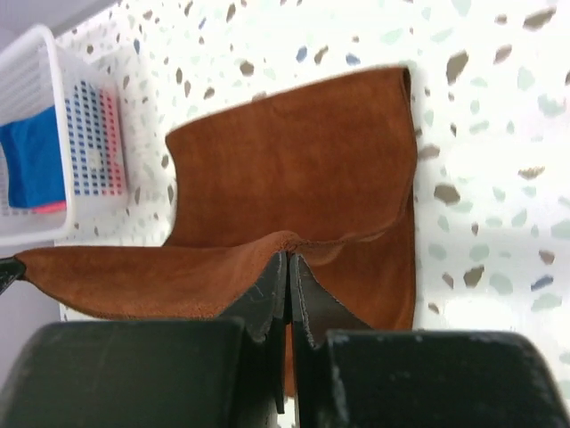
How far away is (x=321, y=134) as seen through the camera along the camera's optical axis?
1.118 feet

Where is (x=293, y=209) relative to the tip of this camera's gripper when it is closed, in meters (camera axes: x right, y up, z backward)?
(0.003, 0.029, -0.214)

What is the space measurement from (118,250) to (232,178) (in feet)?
0.483

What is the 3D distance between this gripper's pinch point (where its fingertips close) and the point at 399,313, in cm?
19.3

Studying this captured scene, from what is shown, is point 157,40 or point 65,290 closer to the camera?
point 65,290

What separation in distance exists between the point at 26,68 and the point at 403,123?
53.2 centimetres

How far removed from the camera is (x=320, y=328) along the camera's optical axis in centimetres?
7.4

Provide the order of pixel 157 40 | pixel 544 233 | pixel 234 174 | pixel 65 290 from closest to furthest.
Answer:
pixel 544 233 < pixel 65 290 < pixel 234 174 < pixel 157 40

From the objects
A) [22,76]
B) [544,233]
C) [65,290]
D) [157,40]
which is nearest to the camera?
[544,233]

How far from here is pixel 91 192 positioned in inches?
17.69

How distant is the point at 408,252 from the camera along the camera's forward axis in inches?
11.92

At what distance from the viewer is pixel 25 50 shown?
458 mm

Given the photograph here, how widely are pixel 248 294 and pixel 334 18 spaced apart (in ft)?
1.049

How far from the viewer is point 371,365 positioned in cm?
3.1

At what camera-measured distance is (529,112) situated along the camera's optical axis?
257 millimetres

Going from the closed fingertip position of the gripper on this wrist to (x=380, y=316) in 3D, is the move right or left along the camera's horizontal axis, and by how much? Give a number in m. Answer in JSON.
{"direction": "right", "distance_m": 0.079}

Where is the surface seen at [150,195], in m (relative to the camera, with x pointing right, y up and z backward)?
(-0.203, 0.034, -0.498)

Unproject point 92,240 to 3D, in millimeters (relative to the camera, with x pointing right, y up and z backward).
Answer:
(-340, -35, -591)

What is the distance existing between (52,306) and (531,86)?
0.835m

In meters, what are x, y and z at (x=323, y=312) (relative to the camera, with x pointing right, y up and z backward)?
(0.008, -0.023, -0.086)

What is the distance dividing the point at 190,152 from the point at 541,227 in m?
0.370

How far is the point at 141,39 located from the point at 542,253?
534mm

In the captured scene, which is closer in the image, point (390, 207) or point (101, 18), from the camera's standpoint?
point (390, 207)

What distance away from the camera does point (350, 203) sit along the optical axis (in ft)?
1.084

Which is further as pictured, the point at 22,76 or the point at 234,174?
the point at 22,76

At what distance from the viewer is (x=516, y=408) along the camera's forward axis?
0.095 feet

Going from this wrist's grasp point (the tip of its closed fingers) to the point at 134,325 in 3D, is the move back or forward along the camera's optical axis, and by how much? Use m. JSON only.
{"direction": "back", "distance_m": 0.116}
